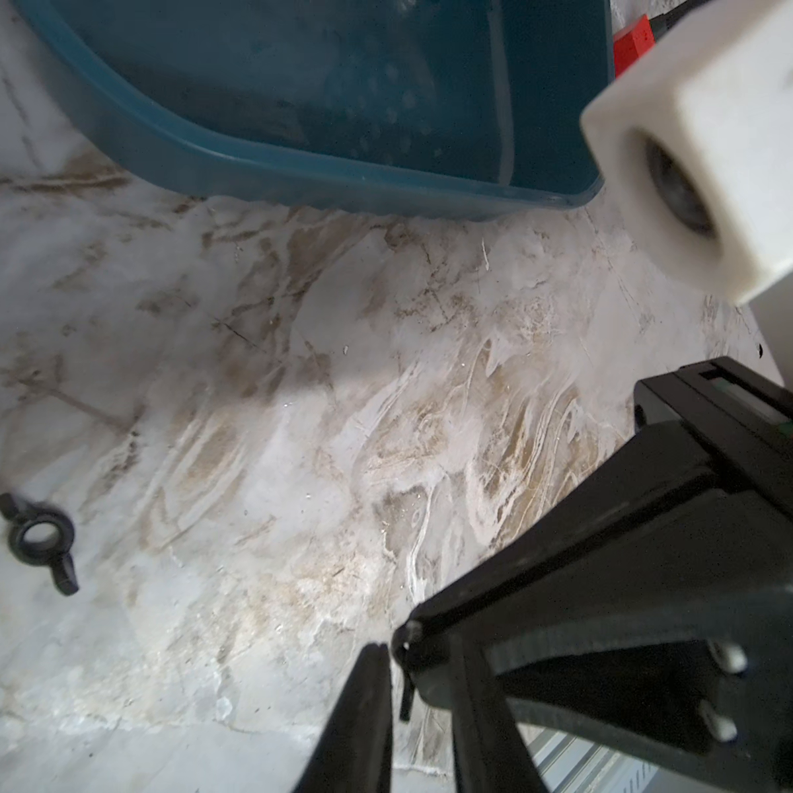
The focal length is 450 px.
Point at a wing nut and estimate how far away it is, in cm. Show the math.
Pixel: (38, 542)
Edge pixels: (30, 499), (57, 589)
Size in pixels = √((57 - 30)² + (589 - 499)²) = 94 px
True size ≈ 2.9 cm
Depth = focal length × true size / size in pixels = 450 × 2.9 / 94 = 13.9 cm
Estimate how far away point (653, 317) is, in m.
0.388
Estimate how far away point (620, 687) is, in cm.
10.4
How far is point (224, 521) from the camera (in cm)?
17.8
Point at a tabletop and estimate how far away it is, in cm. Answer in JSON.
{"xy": [277, 425], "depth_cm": 19.0}
